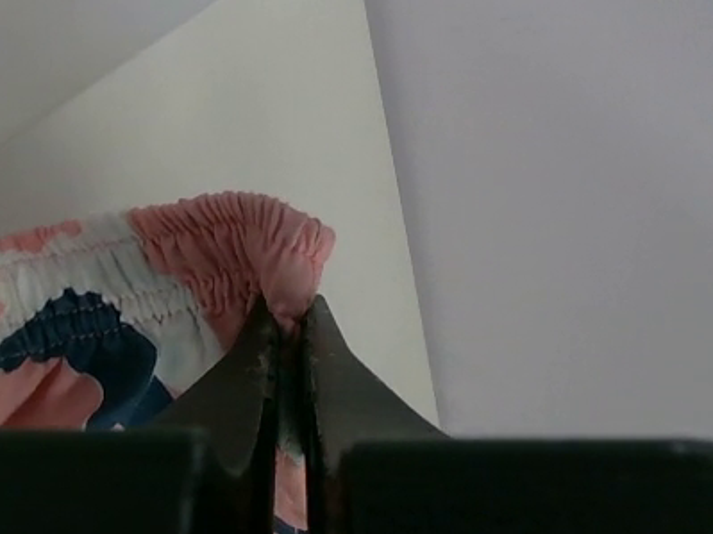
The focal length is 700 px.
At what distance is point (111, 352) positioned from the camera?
164 mm

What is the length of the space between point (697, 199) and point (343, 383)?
1.164 feet

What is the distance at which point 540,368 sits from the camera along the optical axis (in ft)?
2.019

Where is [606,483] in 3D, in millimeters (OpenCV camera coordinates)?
(12, 10, 34)

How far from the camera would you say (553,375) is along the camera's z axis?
24.16 inches

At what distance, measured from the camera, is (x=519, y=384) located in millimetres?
655

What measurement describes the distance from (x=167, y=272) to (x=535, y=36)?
267 millimetres

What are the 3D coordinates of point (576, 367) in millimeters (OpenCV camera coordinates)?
(174, 80, 587)

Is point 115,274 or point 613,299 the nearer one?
point 115,274

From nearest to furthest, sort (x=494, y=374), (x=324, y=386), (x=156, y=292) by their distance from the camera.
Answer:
1. (x=324, y=386)
2. (x=156, y=292)
3. (x=494, y=374)

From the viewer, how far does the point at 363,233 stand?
448mm

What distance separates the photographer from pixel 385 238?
48.4cm

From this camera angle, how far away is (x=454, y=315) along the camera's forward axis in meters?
0.614

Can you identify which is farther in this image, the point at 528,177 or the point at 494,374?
the point at 494,374

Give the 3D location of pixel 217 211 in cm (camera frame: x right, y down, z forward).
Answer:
(-3.2, -1.2, 15.3)

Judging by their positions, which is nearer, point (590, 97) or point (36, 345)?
point (36, 345)

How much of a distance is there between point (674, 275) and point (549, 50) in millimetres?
175

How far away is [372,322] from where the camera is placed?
0.510 metres

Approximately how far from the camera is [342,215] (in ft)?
1.347

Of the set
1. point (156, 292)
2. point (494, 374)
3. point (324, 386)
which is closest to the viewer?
point (324, 386)

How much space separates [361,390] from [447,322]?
539mm

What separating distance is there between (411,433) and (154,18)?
0.269 feet

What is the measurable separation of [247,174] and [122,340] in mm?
156
